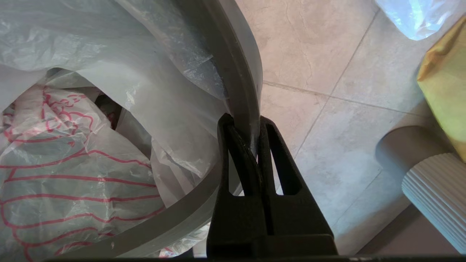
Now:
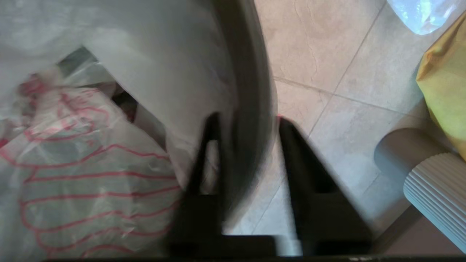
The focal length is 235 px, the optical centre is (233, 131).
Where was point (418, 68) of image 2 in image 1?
[419, 68]
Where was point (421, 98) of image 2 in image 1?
[423, 97]
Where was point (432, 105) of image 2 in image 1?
[433, 106]
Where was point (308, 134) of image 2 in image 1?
[306, 134]
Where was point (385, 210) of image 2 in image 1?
[389, 203]
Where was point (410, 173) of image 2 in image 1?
[407, 172]
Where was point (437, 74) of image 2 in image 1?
[437, 75]
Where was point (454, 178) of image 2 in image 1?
[451, 180]
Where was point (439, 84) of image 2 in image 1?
[440, 85]
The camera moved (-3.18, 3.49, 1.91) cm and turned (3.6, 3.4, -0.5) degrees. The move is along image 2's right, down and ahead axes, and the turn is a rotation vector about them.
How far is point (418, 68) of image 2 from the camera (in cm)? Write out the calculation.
In image 1: (419, 68)
Lens distortion: small
Corrected for the turn = (419, 68) rotated by (-3.6, -3.4, 0.5) degrees = (395, 87)
Shift in x = 395 - 418 = -23 px
Pixels from centre = 395 - 233 = 162 px
Depth = (focal length · move right - pixels from centre · move ahead) / shift = (235 · (-3.18) - 162 · 1.91) / (-23) = (-747.3 - 309.42) / (-23) = -1056.72 / (-23) = 45.9 cm
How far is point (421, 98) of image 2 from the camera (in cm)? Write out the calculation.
In image 1: (423, 97)
Lens distortion: small
Corrected for the turn = (423, 97) rotated by (-3.6, -3.4, 0.5) degrees = (400, 115)
Shift in x = 400 - 421 = -21 px
Pixels from centre = 400 - 233 = 167 px
Depth = (focal length · move right - pixels from centre · move ahead) / shift = (235 · (-3.18) - 167 · 1.91) / (-21) = (-747.3 - 318.97) / (-21) = -1066.27 / (-21) = 50.8 cm
